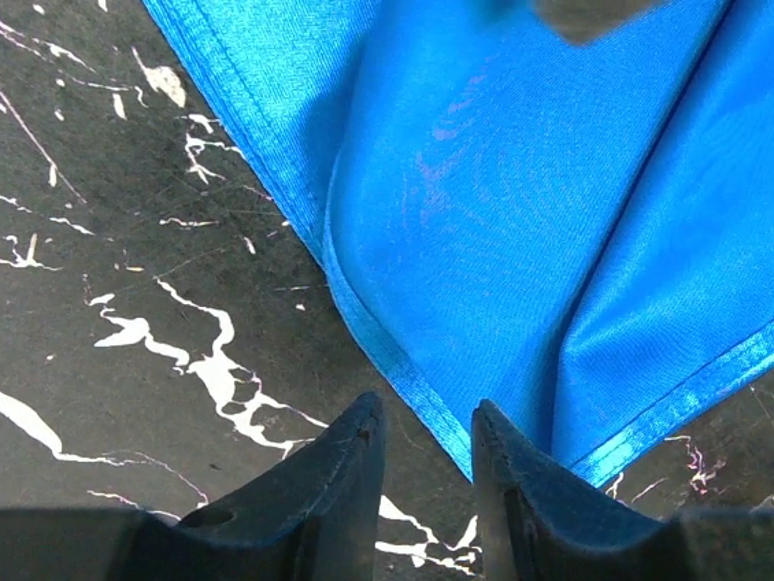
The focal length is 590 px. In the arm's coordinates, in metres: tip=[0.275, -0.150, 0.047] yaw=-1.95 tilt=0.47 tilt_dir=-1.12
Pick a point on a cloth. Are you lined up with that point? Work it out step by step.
Cloth: at (596, 218)
Where the gripper would land: (394, 347)
Offset right in the picture ≈ 0.062 m
Offset up in the picture ≈ 0.032 m
Picture right, in the arm's axes = (cos(yaw), sin(yaw)) = (cos(-1.95), sin(-1.95)) = (-0.370, -0.929)
Picture up, in the arm's axes = (-sin(yaw), cos(yaw)) = (0.929, -0.370)
Move = offset right × picture right + offset up × picture up = 0.062 × (-0.370, -0.929) + 0.032 × (0.929, -0.370) = (0.007, -0.069) m
Target = tip + move = (0.275, -0.150) + (0.007, -0.069) = (0.282, -0.219) m
Length of the move = √(0.007² + (-0.069)²) = 0.069 m
Lined up (within 0.02 m)? 0.069 ≥ 0.02, so no
